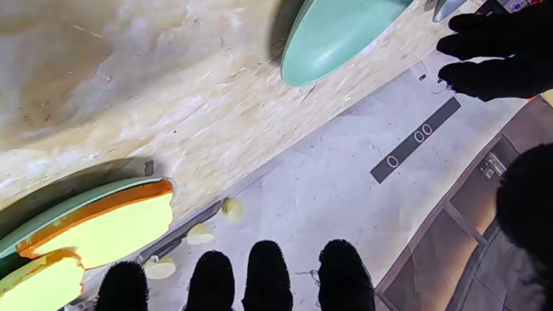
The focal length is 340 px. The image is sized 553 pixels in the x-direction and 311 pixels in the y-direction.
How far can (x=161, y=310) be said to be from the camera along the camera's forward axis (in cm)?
49.5

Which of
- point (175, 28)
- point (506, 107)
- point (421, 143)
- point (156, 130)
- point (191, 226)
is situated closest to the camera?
point (175, 28)

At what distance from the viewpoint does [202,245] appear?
56.5 cm

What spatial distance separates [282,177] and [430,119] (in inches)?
18.13

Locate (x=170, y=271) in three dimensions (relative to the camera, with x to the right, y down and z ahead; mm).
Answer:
(-163, 178, 523)

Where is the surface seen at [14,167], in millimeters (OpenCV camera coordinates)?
(-133, 6, 176)

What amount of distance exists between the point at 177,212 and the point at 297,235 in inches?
9.77

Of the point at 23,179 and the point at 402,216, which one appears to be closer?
the point at 23,179

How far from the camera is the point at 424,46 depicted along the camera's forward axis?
0.77 meters

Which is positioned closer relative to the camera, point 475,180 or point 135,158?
point 135,158

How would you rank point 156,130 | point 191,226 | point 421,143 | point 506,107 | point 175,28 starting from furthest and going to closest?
1. point 506,107
2. point 421,143
3. point 191,226
4. point 156,130
5. point 175,28

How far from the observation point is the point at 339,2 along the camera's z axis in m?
0.25

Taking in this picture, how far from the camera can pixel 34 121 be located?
0.522ft

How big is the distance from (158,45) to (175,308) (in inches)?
17.48

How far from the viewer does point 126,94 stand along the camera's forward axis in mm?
189

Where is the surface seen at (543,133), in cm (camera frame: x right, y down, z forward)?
(76.3, -6.2, 96.0)

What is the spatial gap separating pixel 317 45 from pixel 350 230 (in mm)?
483

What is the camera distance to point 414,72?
94.5 centimetres

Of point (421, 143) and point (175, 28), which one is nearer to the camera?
point (175, 28)

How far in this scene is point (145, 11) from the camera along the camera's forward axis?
0.491ft

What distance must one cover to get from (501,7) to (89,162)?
1473 millimetres

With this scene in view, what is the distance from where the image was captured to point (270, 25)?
23.1cm

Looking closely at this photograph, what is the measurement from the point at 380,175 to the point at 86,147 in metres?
0.66
